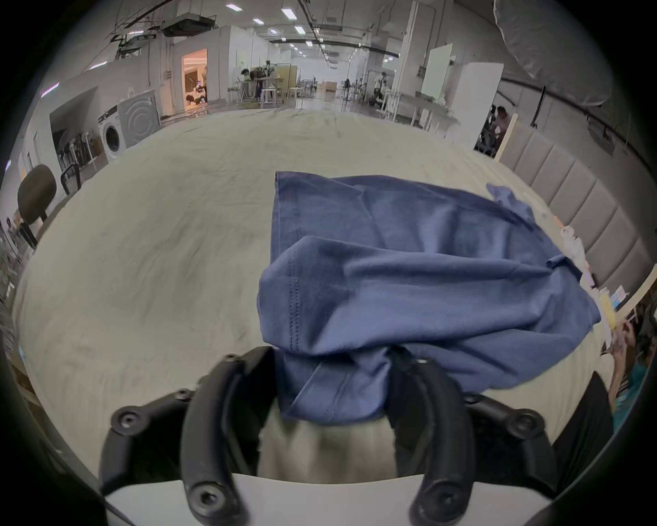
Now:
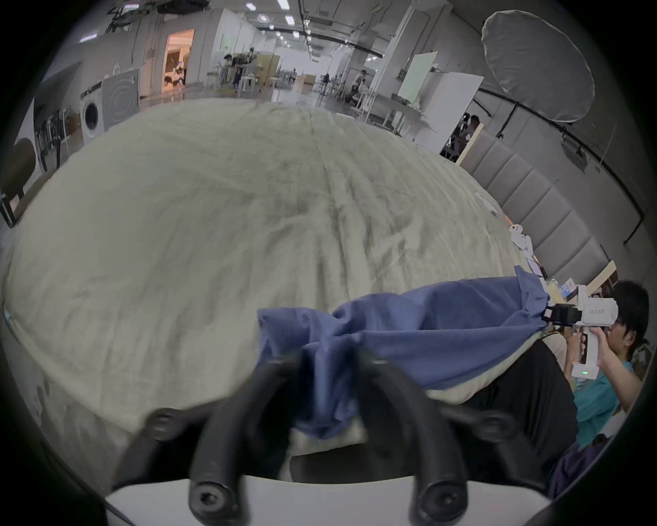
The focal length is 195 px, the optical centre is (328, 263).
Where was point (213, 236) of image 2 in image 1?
[198, 303]
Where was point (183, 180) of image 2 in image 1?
[175, 213]
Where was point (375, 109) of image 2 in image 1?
[401, 109]
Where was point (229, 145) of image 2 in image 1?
[236, 161]
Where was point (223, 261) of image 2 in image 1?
[210, 349]
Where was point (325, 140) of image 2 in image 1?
[355, 143]
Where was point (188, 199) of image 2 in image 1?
[175, 242]
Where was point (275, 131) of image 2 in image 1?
[294, 138]
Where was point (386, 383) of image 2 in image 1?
on the gripper
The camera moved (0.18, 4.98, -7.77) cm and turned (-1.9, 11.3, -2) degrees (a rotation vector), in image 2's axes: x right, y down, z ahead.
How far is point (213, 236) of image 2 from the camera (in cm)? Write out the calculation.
Match in image 1: (198, 303)
Lens distortion: too large to triangulate
Depth: about 17.6 cm
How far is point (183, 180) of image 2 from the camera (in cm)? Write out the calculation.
Match in image 1: (175, 213)
Lens distortion: too large to triangulate
Depth: about 21.3 cm
